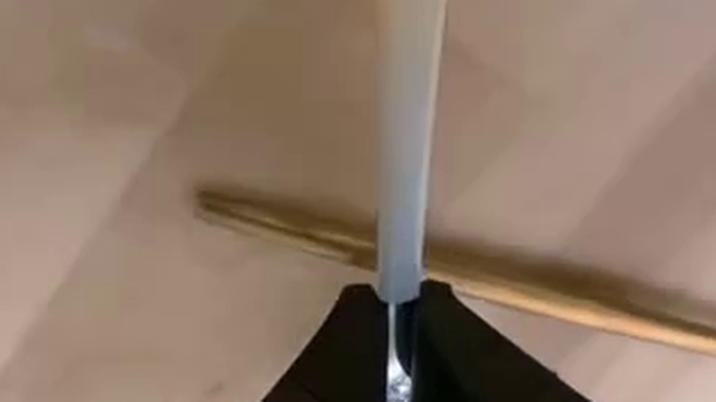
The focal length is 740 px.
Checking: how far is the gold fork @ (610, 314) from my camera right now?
Around 14.4 centimetres.
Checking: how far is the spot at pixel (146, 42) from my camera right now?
Around 9.9 centimetres.
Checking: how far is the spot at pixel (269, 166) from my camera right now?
Around 11.3 centimetres.
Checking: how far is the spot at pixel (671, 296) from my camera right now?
Around 14.6 centimetres.
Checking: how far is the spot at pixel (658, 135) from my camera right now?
Around 12.5 centimetres.
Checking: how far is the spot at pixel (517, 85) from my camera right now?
Around 11.4 centimetres.
